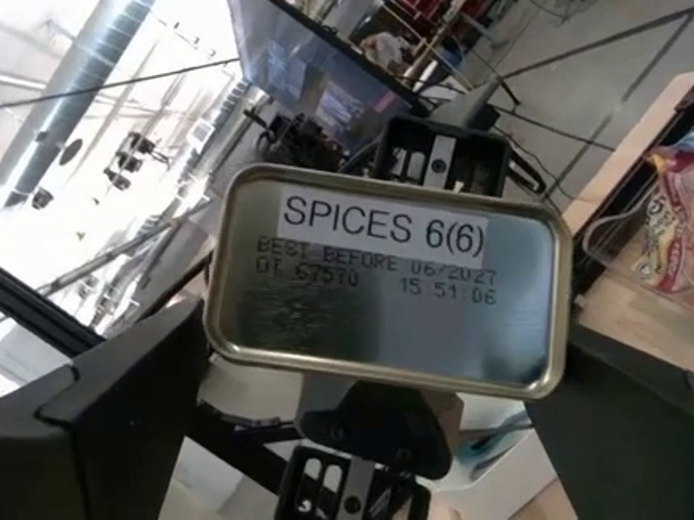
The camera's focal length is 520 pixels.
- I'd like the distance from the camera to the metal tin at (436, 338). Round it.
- It's roughly 8 cm from the lens.
